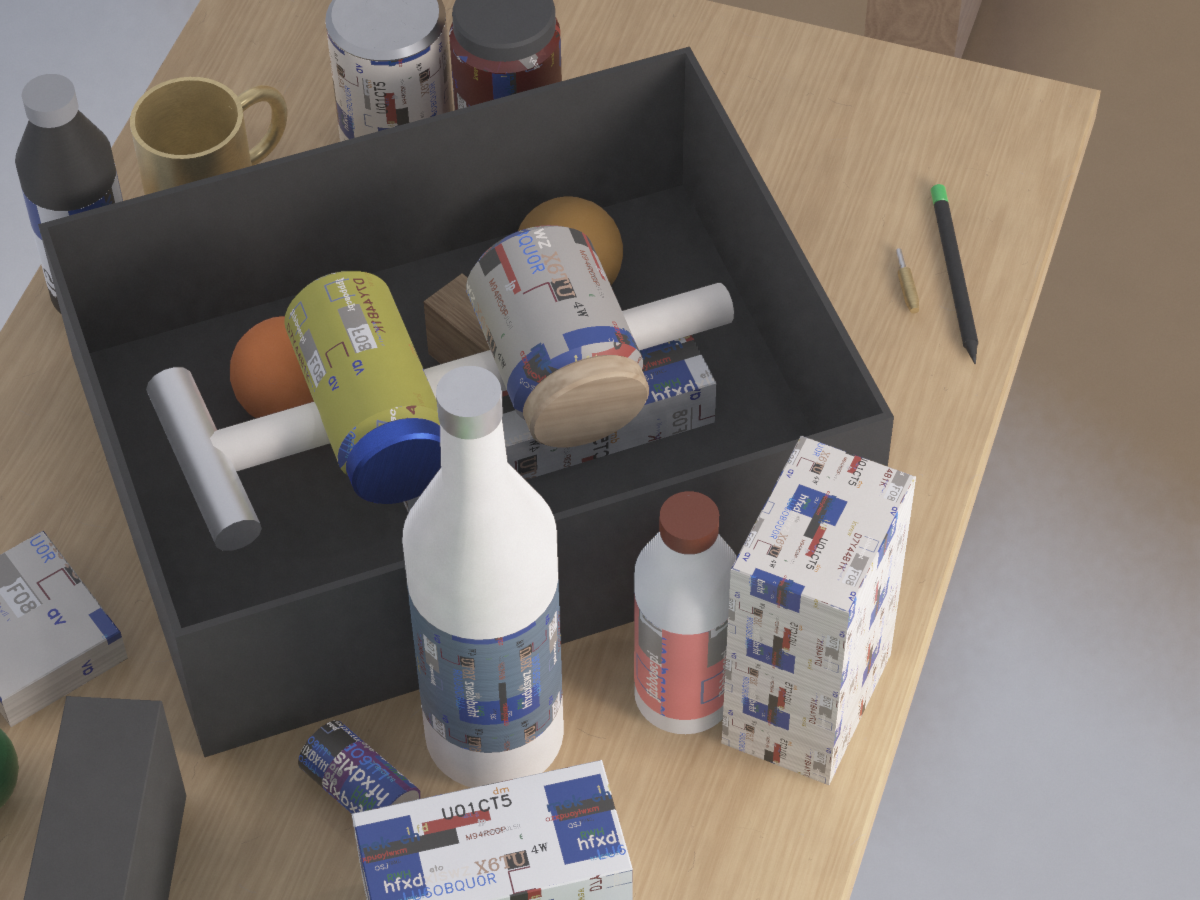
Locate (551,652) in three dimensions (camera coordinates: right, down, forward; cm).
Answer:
(-2.5, 10.4, 140.3)

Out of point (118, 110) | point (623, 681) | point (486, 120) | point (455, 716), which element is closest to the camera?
point (455, 716)

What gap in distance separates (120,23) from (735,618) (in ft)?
6.39

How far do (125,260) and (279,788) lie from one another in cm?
33.7

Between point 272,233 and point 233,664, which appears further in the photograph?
point 272,233

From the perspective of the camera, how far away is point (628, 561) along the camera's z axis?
149.0 cm

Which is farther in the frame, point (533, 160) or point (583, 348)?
point (533, 160)

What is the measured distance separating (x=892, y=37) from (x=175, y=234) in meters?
1.57

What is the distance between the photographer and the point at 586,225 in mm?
1629

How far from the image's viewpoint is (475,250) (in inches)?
67.00

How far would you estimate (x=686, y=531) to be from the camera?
1.37 m

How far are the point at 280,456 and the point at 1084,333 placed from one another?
1509mm

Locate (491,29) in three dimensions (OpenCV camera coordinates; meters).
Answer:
(-0.065, -0.253, 1.644)

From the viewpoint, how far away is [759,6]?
315.0 centimetres

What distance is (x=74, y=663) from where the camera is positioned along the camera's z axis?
1.50 m

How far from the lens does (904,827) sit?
2.51m

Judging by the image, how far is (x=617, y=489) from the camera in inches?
62.63

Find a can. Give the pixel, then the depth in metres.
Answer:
(388, 63), 1.660 metres
